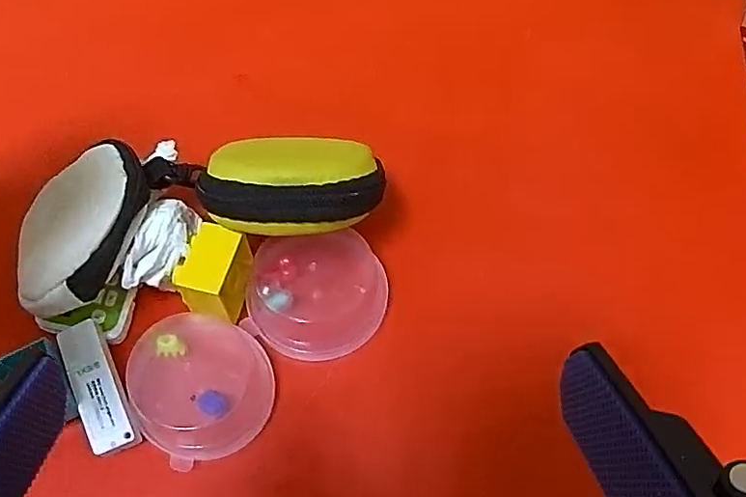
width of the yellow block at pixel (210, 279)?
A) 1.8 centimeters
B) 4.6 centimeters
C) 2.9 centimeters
C)
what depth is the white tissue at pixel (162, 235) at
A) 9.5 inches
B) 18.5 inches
A)
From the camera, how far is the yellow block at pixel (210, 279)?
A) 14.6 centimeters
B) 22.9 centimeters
B)
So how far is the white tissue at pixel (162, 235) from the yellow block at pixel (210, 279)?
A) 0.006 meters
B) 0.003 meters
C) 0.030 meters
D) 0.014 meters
C)
